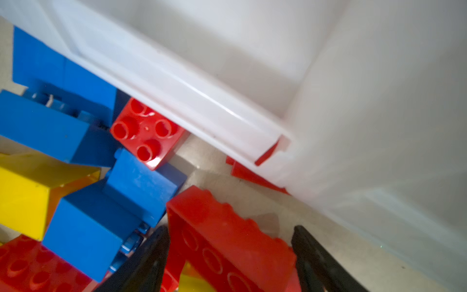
### Can you confirm the jaws are lined up with the white containers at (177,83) to within 3 centimetres?
no

### Can you confirm the jaws are lined up with the red lego to within 3.4 centimetres?
no

### What forward distance along the tool axis separates the fingertips from the red lego (centimetres)?
around 2.3 centimetres

### I'd like the distance from the camera to the white containers. I need it in centimetres.
around 6.1 centimetres

